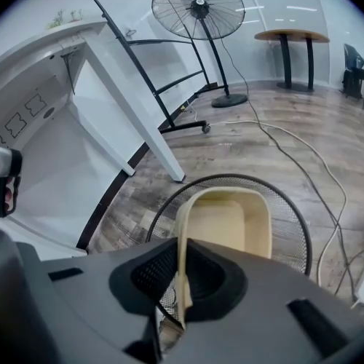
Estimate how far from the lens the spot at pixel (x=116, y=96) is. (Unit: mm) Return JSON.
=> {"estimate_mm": 271}
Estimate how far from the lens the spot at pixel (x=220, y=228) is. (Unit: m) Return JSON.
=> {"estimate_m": 0.139}
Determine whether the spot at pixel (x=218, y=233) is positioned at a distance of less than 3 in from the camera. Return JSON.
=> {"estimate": false}
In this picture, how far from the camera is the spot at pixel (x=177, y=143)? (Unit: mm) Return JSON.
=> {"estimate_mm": 871}
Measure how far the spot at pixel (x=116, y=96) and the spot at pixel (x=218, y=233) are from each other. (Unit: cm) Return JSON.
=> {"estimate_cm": 45.3}
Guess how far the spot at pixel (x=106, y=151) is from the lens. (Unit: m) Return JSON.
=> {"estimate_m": 0.665}
